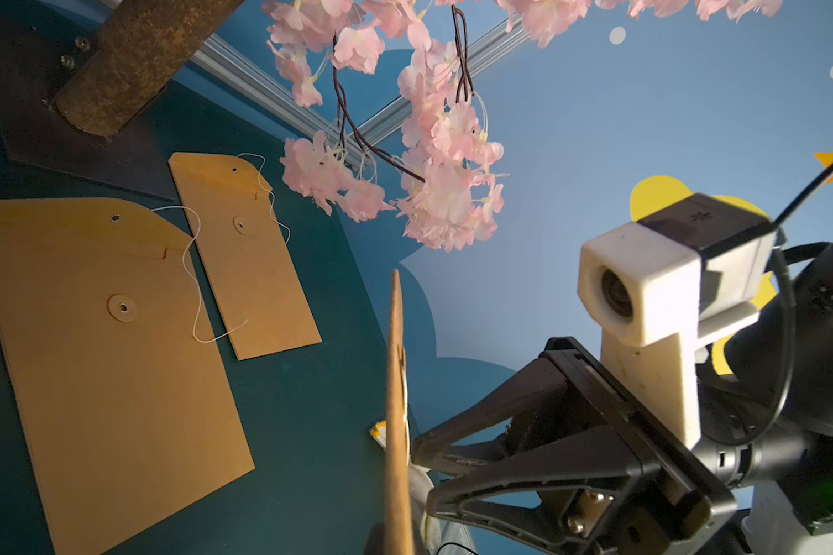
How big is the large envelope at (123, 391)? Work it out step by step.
Real size ≈ 24.3 cm
Edge pixels: (74, 199), (157, 521)
Size in pixels = √((157 - 74)² + (521 - 199)²) = 333 px
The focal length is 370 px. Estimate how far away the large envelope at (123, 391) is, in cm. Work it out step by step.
Depth = focal length × real size / size in pixels = 370 × 24.3 / 333 = 27.0 cm
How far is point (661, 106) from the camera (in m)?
0.616
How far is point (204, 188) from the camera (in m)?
0.454
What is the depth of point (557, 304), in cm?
70.8
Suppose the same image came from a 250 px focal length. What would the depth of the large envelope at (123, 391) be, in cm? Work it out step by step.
Depth = focal length × real size / size in pixels = 250 × 24.3 / 333 = 18.2 cm
